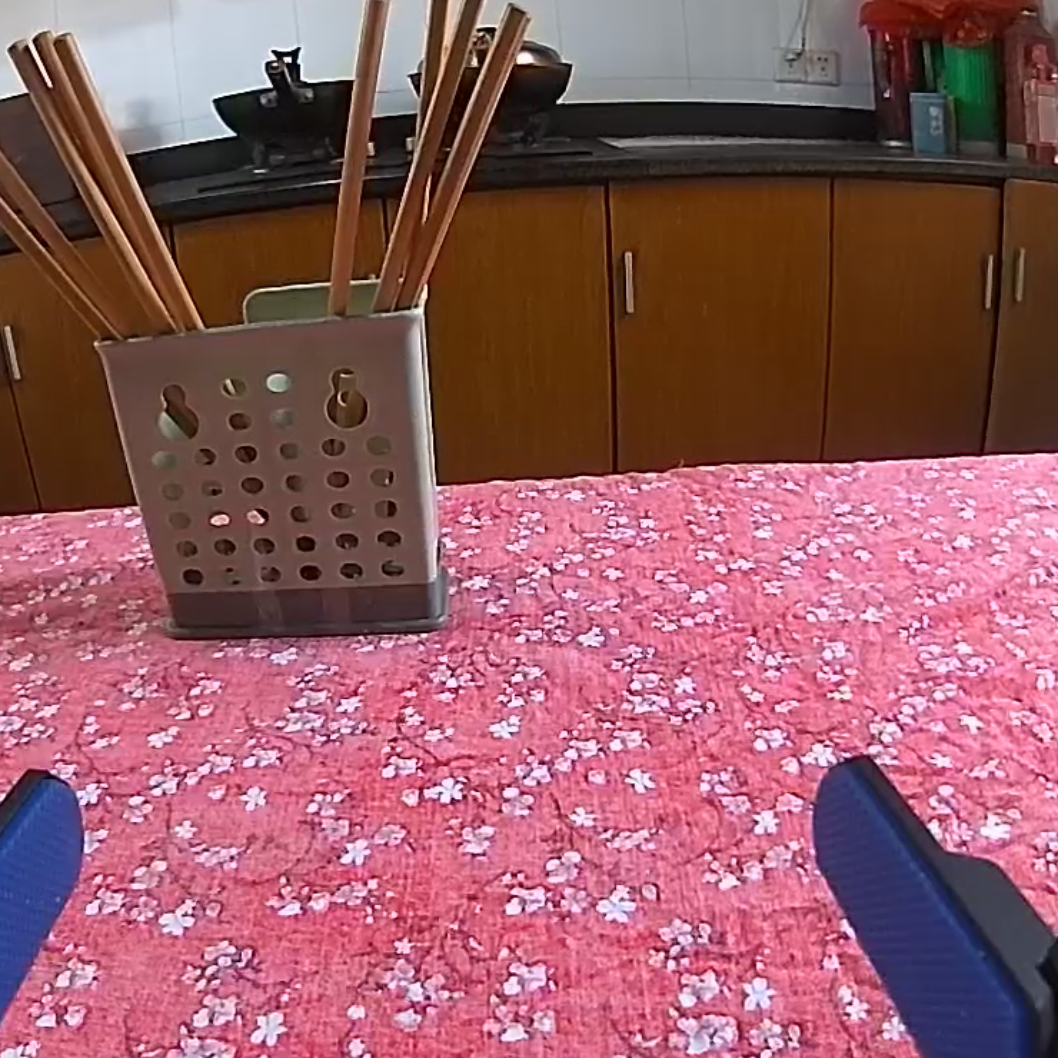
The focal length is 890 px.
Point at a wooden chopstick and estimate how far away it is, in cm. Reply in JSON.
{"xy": [479, 109], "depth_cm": 26.9}
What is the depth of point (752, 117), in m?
1.824
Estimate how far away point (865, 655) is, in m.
0.337
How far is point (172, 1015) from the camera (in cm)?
20.7
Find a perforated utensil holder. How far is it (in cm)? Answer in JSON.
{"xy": [280, 438], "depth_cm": 34.6}
